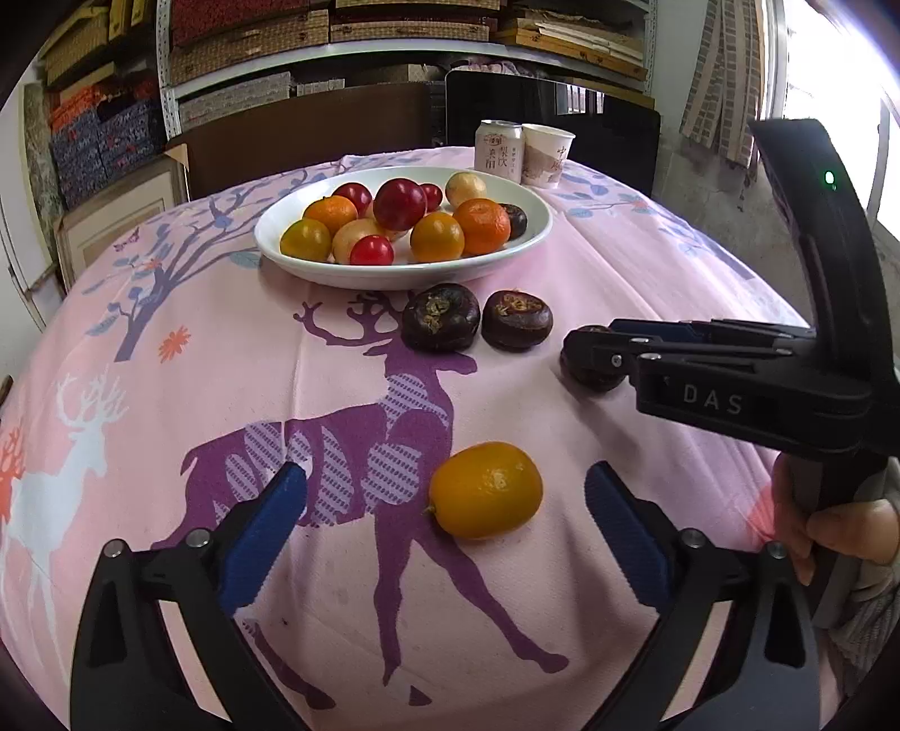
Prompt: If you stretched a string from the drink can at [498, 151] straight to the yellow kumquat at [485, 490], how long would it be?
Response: 408 mm

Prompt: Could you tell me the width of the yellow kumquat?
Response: 40 mm

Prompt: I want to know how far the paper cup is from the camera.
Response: 372 mm

